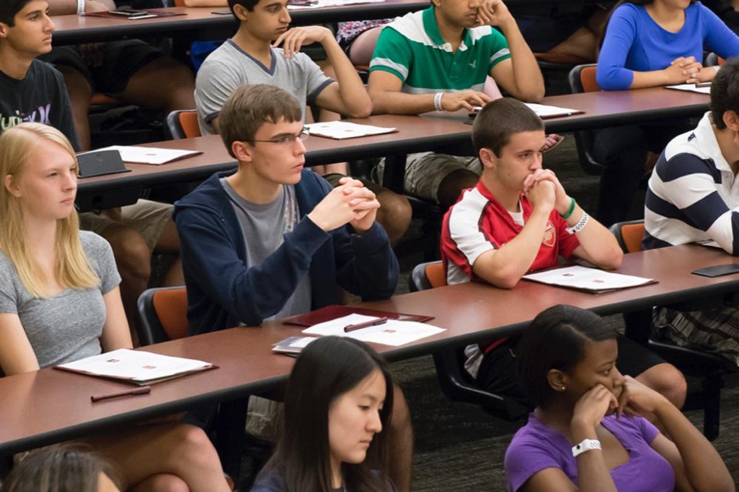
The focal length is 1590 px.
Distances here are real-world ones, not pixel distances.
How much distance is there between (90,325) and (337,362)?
109cm

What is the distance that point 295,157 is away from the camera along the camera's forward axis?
391cm

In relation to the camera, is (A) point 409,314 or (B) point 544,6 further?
(B) point 544,6

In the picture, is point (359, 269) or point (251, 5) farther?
point (251, 5)

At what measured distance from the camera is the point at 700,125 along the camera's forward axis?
14.7ft

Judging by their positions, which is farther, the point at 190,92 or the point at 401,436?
the point at 190,92

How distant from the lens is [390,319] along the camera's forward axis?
12.3ft

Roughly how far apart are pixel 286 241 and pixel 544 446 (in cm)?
90

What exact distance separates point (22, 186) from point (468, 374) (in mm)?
1245

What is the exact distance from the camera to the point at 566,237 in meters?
4.29

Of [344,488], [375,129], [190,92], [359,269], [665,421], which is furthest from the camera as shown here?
[190,92]

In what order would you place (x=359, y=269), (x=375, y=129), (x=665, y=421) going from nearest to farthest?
(x=665, y=421) < (x=359, y=269) < (x=375, y=129)

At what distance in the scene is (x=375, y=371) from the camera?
283 cm

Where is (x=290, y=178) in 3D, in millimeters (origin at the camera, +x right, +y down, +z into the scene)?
(-194, -166, 3919)

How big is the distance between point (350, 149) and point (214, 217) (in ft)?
3.13

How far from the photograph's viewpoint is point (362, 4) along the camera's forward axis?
5.92m

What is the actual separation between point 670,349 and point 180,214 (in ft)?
4.59

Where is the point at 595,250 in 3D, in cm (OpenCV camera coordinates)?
(60, 1, 422)

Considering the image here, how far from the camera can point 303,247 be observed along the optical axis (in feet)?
12.1

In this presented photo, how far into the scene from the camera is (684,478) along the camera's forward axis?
3.35 metres

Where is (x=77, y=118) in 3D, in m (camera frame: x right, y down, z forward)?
(-1.03, -0.45, 5.62)

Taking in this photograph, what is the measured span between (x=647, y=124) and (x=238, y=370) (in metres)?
2.54

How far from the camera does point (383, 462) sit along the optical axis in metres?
2.92
